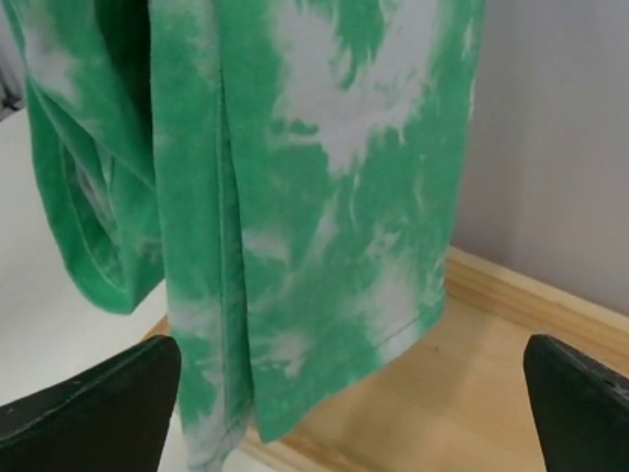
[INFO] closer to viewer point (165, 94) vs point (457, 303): point (165, 94)
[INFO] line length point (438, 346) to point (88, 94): 0.393 m
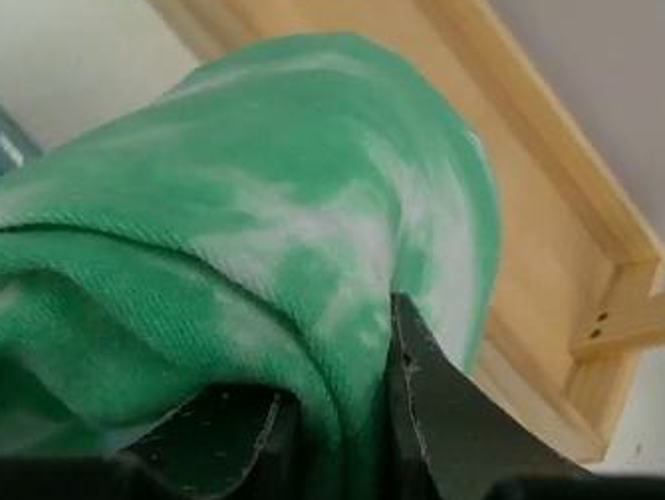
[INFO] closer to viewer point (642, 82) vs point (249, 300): point (249, 300)
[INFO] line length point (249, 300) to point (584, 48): 0.613 m
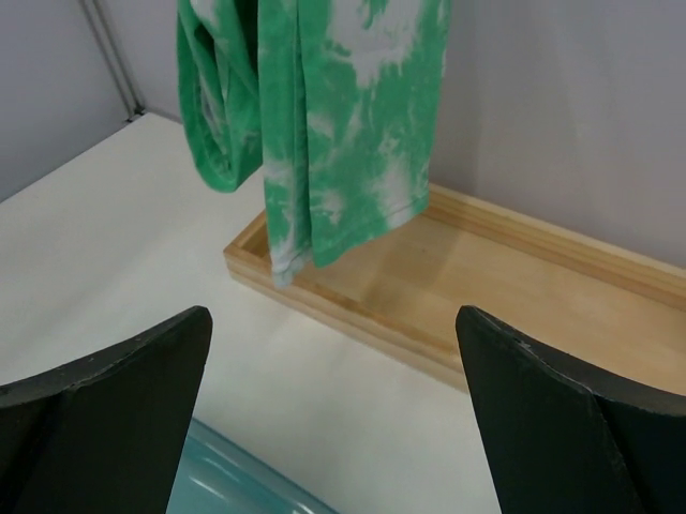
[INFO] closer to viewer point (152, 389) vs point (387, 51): point (152, 389)
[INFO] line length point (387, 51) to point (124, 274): 0.434 m
